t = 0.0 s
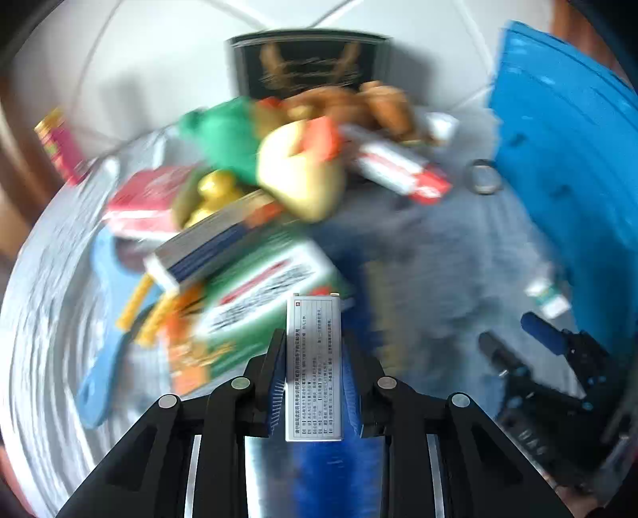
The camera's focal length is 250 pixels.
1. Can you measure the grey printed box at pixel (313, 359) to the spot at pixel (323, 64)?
I'd say 45.4 cm.
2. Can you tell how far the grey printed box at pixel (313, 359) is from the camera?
The camera is 10.8 cm from the grey printed box at pixel (313, 359).
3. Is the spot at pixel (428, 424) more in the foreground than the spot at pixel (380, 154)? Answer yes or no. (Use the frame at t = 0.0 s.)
yes
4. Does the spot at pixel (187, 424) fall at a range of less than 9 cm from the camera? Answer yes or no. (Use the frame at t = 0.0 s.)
yes
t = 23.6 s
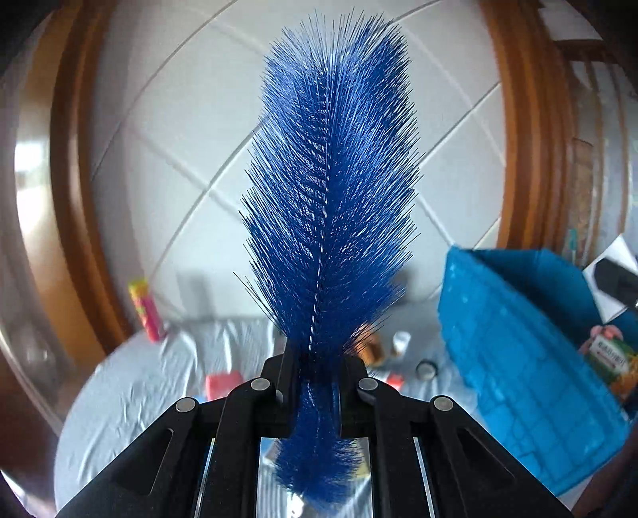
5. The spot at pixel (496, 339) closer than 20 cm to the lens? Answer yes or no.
no
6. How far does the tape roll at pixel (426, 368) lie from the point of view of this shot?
Roughly 52.0 cm.
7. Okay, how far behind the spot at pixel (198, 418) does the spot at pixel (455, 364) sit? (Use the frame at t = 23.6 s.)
Something like 49.6 cm.
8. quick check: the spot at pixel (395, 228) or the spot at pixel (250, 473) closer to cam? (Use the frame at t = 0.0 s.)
The spot at pixel (250, 473), it seems.
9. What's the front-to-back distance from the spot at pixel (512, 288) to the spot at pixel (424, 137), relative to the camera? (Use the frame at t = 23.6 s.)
Close to 33.7 cm.
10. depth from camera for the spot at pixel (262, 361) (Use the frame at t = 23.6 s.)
That's 62.5 cm.
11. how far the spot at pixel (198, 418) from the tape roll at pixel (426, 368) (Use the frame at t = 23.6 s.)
It comes to 58.4 cm.
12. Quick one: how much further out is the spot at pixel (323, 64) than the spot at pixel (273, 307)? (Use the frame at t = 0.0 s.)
Something like 14.5 cm.
